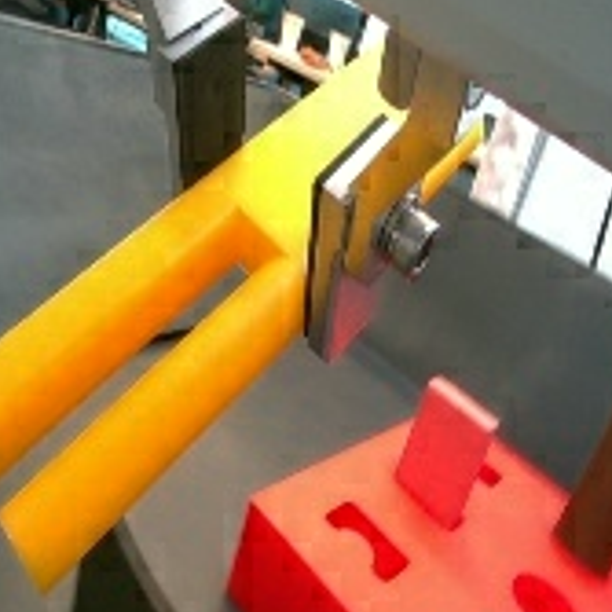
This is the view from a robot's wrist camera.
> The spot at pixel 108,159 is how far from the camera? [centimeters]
Maybe 47.7 centimeters.
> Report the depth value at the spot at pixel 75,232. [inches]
Its depth is about 17.0 inches.
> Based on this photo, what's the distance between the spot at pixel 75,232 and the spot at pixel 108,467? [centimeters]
36.6 centimeters
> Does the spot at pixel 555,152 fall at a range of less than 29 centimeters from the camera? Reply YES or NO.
NO
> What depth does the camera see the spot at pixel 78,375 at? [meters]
I'd estimate 0.114 meters.
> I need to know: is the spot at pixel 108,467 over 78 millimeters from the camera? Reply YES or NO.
YES
